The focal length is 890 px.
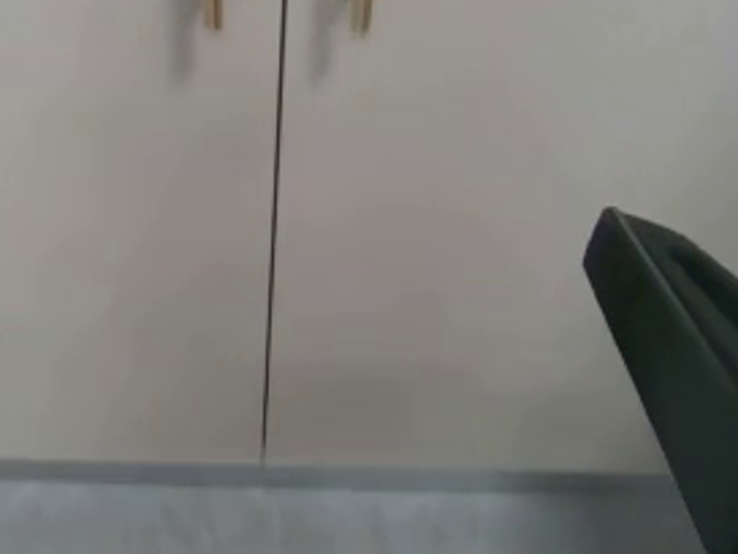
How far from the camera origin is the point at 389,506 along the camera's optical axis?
93.6 cm

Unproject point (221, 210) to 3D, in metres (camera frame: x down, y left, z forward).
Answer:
(-0.045, 0.101, 0.589)

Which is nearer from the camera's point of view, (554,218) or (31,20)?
(31,20)

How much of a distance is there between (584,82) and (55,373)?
0.442 metres

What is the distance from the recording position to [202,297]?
0.646 meters

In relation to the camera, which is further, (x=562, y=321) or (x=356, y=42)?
(x=562, y=321)

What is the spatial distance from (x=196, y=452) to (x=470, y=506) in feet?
1.032

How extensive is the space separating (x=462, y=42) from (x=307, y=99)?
0.093m

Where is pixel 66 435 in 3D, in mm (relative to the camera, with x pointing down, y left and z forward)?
(140, 267, 747)

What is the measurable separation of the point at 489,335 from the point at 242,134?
0.270 meters

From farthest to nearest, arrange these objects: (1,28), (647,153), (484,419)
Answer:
(484,419) > (647,153) > (1,28)

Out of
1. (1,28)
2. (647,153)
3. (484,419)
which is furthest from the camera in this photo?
(484,419)

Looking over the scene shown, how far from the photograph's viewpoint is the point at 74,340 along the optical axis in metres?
0.662

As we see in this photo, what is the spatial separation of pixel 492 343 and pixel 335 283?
144mm

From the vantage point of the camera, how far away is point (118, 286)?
0.628m

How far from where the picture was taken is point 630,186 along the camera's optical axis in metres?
0.617

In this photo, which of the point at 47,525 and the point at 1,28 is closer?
the point at 1,28

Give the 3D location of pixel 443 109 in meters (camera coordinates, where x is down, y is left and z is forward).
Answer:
(-0.101, -0.041, 0.555)

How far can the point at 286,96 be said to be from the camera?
53.2 cm

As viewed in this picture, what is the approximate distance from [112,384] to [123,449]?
9.3cm

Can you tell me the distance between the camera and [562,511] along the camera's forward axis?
96.3 centimetres

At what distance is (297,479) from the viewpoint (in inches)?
36.53

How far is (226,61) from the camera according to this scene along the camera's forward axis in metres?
0.510
